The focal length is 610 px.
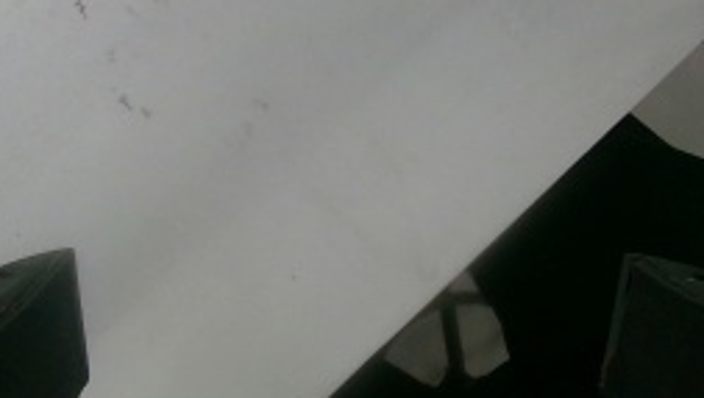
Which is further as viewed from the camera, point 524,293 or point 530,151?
point 524,293

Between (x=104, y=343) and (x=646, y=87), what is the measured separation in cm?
29.1

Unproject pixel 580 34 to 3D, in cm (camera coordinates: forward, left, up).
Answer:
(31.4, -11.0, 7.9)

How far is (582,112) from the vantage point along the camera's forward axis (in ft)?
1.034

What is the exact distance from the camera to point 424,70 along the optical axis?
11.60 inches

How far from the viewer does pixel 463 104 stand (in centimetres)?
30.0

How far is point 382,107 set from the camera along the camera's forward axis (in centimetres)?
29.0

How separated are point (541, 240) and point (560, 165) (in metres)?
0.108

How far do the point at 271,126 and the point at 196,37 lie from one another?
5.2cm

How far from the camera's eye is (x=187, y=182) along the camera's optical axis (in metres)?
0.267

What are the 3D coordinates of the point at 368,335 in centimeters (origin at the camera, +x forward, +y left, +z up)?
(28.9, -0.7, -6.5)

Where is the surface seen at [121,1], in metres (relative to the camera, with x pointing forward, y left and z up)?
(0.260, 0.101, 0.087)

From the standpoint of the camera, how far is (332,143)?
284 millimetres

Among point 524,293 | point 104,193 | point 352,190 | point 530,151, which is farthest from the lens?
point 524,293

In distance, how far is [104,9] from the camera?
0.258 metres

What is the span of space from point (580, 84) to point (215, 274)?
20.0cm

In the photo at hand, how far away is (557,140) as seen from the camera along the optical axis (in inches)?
12.29

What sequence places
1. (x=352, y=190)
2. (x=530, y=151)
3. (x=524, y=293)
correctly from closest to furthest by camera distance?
(x=352, y=190), (x=530, y=151), (x=524, y=293)

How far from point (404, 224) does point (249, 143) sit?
0.273 ft

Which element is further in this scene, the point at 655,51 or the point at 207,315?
the point at 655,51

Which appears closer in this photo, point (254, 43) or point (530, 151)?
point (254, 43)

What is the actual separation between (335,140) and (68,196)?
123mm

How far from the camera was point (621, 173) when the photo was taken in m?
0.416
